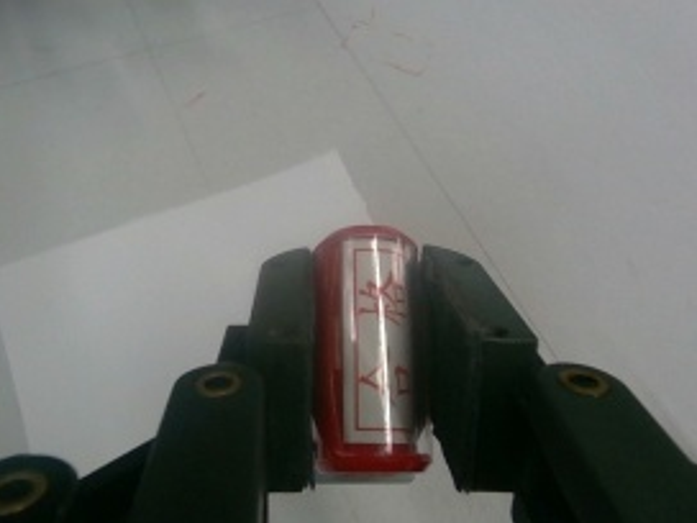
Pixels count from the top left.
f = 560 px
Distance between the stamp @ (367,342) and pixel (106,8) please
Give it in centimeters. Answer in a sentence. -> Going straight from the stamp @ (367,342) to pixel (106,8) covers 26.5 cm.
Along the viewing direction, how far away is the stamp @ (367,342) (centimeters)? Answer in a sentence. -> The distance between the lens and the stamp @ (367,342) is 9.0 cm.
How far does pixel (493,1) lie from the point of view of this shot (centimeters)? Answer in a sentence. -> The camera is separated from pixel (493,1) by 30.8 cm.
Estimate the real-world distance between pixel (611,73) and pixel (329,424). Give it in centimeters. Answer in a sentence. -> The straight-line distance between pixel (611,73) and pixel (329,424) is 27.2 cm.
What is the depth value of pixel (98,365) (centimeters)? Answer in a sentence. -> The distance between the lens and pixel (98,365) is 18.8 cm.
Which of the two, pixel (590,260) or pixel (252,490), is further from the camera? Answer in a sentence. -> Of pixel (590,260) and pixel (252,490), the more distant from the viewpoint is pixel (590,260).
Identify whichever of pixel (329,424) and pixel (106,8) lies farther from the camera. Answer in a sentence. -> Between pixel (329,424) and pixel (106,8), the more distant from the lens is pixel (106,8).
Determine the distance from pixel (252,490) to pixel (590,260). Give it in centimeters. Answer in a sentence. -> As the crow flies, pixel (252,490) to pixel (590,260) is 21.0 cm.
